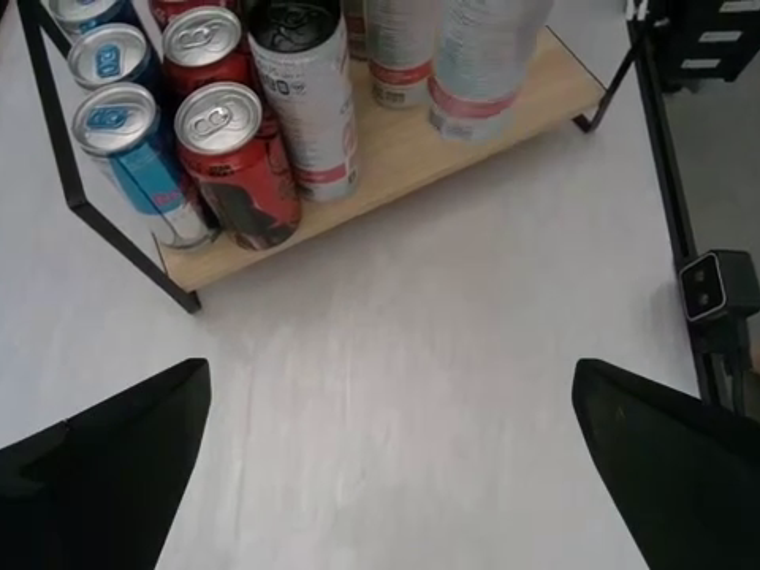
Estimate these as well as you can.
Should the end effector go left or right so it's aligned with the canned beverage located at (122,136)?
The canned beverage located at (122,136)? left.
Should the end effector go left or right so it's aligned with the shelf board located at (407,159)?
The shelf board located at (407,159)? right.
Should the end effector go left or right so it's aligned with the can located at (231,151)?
The can located at (231,151)? left.
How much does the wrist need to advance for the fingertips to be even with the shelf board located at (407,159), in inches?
I'd say 13.6 in.
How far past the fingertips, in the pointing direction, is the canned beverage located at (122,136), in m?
It's 0.213 m.
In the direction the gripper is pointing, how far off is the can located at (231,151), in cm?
21.4 cm more.
